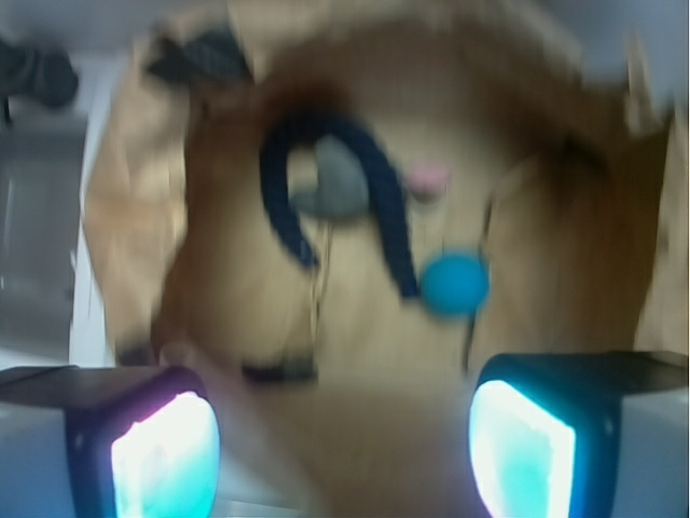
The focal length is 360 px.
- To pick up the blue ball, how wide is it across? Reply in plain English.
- The blue ball: about 3.8 cm.
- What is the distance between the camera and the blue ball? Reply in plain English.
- I'd estimate 20.1 cm.
